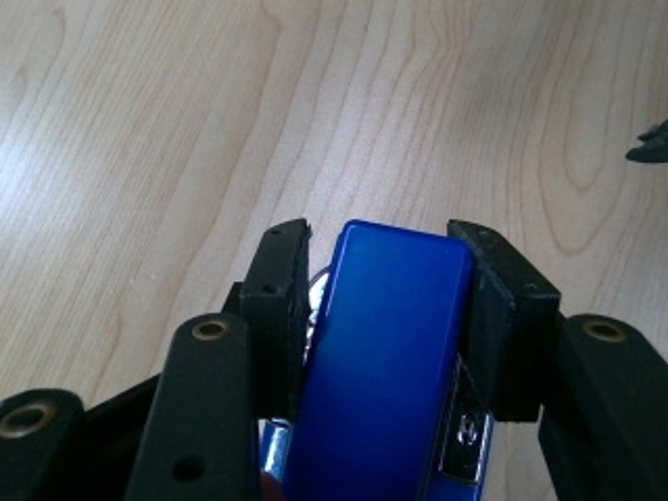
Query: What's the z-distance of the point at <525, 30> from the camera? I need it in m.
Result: 0.159 m.
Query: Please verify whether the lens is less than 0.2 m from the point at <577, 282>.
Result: Yes.
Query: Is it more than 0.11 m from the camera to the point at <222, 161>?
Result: Yes.
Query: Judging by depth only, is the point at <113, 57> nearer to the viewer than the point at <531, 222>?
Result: No.
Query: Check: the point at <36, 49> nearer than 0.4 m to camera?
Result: Yes.
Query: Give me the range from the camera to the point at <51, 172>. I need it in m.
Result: 0.173 m.
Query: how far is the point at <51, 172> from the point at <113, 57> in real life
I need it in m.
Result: 0.055 m.
